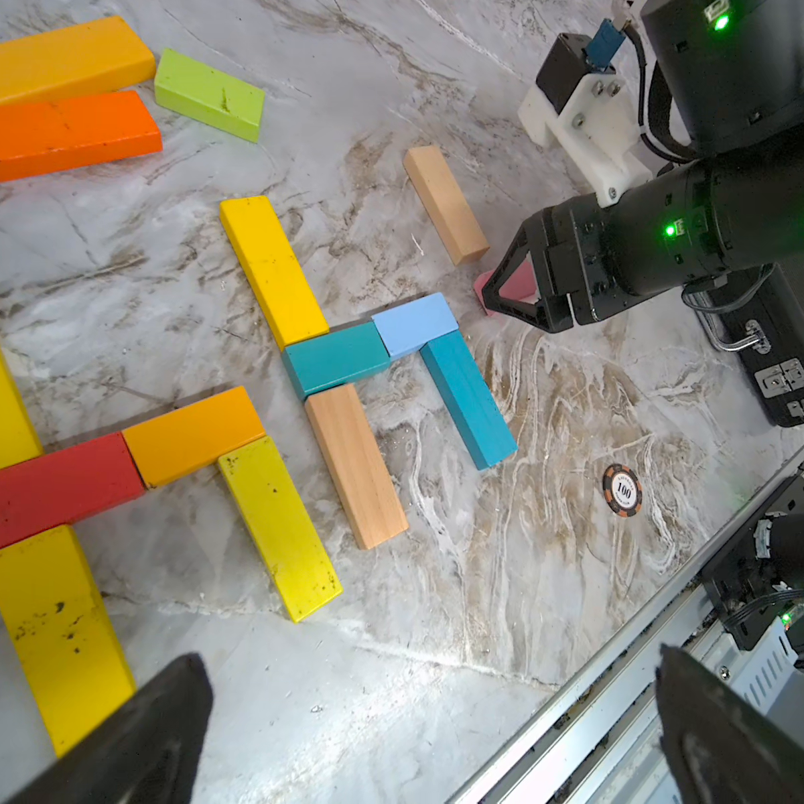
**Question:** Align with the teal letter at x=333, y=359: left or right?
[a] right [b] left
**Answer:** b

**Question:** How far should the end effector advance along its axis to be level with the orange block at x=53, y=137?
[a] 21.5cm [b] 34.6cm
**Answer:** a

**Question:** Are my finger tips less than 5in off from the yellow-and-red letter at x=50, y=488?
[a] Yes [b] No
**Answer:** b

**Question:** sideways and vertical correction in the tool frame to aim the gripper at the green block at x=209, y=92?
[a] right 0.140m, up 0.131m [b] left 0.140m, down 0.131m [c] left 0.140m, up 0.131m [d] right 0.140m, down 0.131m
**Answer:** c

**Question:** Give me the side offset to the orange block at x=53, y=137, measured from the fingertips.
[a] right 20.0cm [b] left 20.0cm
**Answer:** b

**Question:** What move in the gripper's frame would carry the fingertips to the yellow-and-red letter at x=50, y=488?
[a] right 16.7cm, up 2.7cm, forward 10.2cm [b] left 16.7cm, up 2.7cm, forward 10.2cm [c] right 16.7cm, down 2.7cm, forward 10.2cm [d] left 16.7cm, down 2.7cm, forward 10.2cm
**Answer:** d

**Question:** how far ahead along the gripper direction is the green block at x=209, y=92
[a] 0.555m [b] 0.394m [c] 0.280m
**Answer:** c

